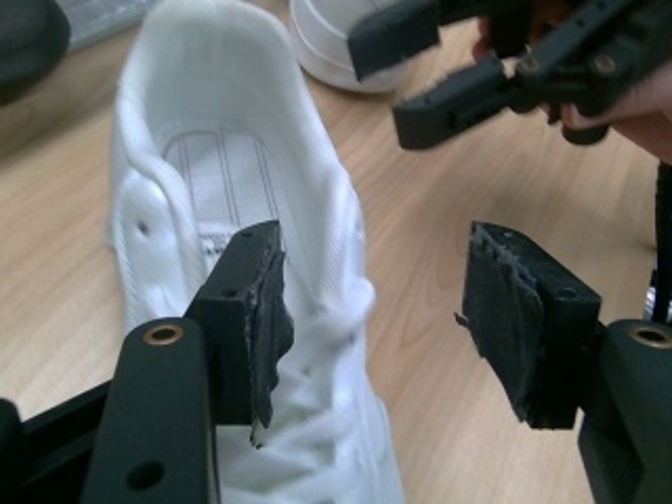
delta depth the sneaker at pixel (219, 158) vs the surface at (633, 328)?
125 mm

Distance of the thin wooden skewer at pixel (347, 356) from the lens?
I don't see a thin wooden skewer.

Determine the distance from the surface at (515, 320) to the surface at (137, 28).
288 mm

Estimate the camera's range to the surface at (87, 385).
176 mm

